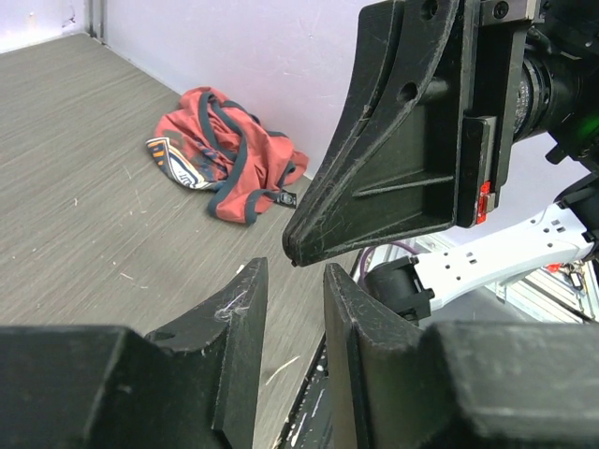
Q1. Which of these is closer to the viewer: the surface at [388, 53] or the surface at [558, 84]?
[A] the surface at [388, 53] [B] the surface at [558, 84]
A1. A

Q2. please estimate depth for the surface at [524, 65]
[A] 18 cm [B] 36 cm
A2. A

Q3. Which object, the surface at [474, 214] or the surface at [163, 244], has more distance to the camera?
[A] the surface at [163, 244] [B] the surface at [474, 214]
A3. A

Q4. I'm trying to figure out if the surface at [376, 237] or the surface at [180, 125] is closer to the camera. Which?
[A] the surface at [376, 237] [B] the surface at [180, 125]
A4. A

